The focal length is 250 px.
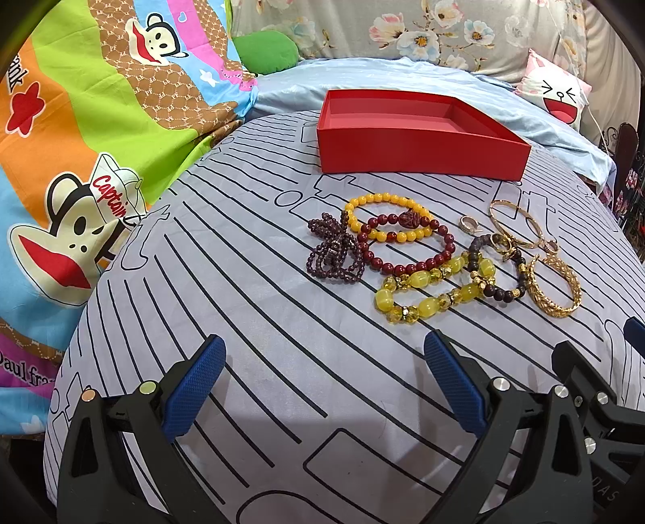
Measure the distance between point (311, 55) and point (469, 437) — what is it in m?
1.434

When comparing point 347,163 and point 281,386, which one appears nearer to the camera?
point 281,386

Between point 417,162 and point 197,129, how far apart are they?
0.352 m

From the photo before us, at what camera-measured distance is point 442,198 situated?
20.3 centimetres

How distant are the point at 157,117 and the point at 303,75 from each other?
49.9cm

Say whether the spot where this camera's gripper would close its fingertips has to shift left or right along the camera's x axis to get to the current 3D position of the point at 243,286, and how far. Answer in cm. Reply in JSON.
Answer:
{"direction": "left", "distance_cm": 5.2}

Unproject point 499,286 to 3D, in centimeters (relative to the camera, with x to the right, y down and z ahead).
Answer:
(12.1, 1.7, 13.8)

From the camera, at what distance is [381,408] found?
0.334 feet

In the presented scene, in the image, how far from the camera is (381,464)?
8.2 centimetres

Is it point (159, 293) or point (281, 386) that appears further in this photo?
point (159, 293)

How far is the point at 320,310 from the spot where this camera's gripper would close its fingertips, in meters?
0.014

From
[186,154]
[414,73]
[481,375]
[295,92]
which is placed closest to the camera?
[481,375]

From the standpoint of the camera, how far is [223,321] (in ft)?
0.466

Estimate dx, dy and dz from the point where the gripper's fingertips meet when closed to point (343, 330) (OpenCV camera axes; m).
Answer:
(0.012, 0.003, 0.003)

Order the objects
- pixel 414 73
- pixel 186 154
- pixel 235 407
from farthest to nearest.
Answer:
pixel 414 73, pixel 186 154, pixel 235 407

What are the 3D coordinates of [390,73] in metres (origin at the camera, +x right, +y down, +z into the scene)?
(0.224, -0.622, 0.622)

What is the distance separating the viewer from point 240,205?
220 mm

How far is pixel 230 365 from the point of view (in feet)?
0.403

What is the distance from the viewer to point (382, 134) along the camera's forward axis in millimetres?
206

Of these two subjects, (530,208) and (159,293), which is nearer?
(159,293)

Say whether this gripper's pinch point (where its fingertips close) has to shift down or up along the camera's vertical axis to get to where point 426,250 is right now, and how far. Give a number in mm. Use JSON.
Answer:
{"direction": "up", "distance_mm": 43}

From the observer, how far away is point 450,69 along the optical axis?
0.806 meters

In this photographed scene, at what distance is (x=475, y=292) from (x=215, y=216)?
22.0 cm

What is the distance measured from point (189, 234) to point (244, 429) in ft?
0.548

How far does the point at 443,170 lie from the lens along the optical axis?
22.6 cm

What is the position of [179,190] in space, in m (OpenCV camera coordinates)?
(-0.174, -0.086, 0.257)
